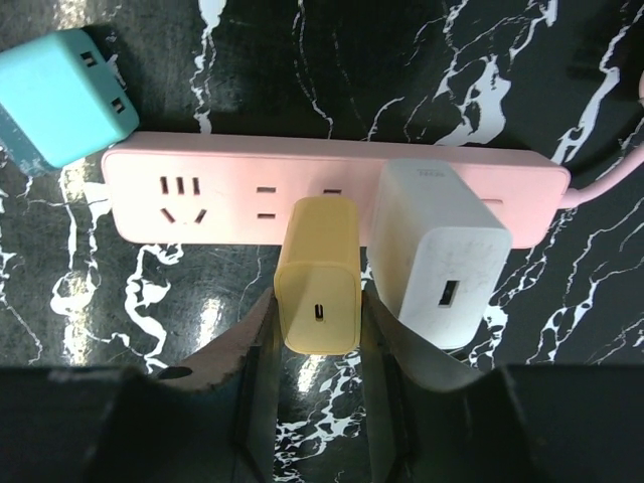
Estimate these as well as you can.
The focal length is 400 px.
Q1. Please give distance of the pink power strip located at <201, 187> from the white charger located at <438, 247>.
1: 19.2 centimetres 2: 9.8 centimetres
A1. 2

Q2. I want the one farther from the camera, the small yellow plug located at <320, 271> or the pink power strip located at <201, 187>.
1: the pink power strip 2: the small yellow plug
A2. 1

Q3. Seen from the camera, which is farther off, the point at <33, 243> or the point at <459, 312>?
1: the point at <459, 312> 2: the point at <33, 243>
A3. 2

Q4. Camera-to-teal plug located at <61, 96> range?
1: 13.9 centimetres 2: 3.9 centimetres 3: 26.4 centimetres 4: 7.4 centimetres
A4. 1

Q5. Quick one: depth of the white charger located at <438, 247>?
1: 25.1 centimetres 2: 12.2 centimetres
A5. 2

